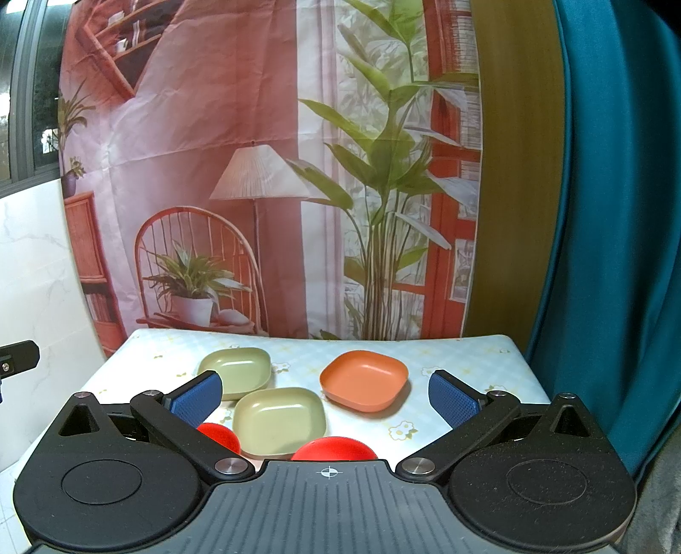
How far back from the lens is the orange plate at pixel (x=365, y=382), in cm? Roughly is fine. That's 57 centimeters.
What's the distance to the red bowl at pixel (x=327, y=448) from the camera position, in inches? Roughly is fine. The camera is 15 inches from the red bowl at pixel (x=327, y=448).
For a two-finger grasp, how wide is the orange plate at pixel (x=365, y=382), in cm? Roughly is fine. 14 centimeters
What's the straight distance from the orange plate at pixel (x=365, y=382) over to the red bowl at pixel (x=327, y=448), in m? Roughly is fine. Around 0.20 meters.
